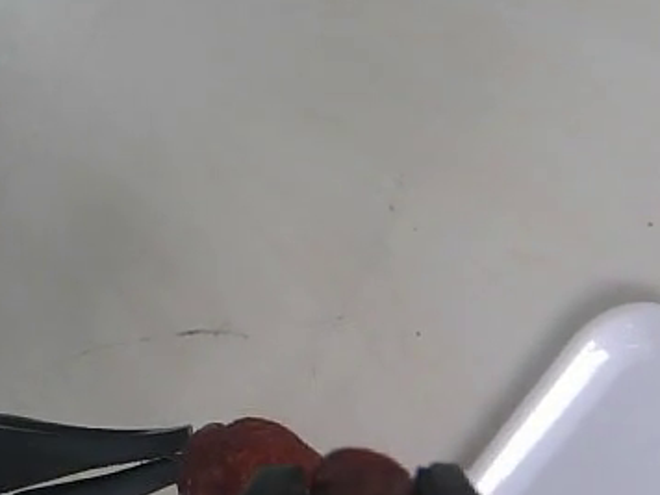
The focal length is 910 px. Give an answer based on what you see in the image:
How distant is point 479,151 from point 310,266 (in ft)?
0.358

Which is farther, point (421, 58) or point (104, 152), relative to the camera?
point (104, 152)

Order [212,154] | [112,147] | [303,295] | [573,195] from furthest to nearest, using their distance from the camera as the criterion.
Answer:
[112,147], [212,154], [303,295], [573,195]

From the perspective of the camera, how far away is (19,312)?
0.685 meters

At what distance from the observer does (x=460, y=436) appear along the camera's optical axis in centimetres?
36.9

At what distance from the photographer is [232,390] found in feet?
1.576

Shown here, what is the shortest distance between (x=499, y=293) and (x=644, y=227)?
0.216 ft

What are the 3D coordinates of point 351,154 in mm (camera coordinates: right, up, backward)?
(11, 49, -484)

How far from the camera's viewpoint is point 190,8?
676 mm

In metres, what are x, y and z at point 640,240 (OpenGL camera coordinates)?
(0.118, 0.003, -0.345)

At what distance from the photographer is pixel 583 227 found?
365 mm

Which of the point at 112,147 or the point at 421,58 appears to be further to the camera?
the point at 112,147

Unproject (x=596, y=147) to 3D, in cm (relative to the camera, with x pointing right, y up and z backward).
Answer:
(10.9, 4.1, -37.6)

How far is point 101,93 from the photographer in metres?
0.729

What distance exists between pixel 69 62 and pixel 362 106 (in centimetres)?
39.5

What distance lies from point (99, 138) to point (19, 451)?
45.5cm

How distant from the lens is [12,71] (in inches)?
34.80

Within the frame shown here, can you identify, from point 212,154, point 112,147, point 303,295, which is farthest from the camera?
point 112,147

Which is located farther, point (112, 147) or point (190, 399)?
point (112, 147)

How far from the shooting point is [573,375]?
33.5 cm

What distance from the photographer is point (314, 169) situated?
0.502 m

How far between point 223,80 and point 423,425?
0.308 metres

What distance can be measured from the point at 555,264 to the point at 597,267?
0.019 meters
